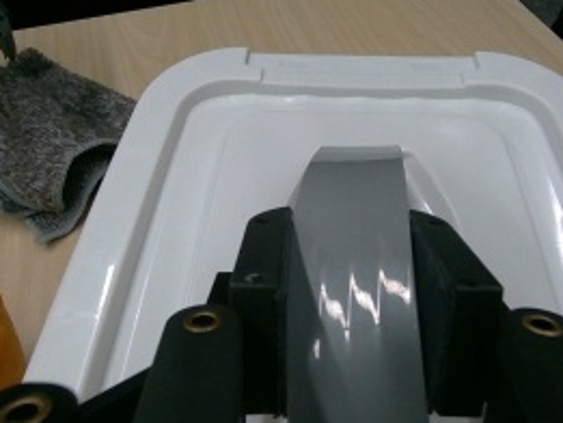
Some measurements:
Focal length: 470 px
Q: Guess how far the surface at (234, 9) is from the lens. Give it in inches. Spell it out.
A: eighteen inches
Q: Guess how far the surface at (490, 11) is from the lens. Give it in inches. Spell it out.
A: eighteen inches
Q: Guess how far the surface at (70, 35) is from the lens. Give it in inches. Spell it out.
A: seventeen inches
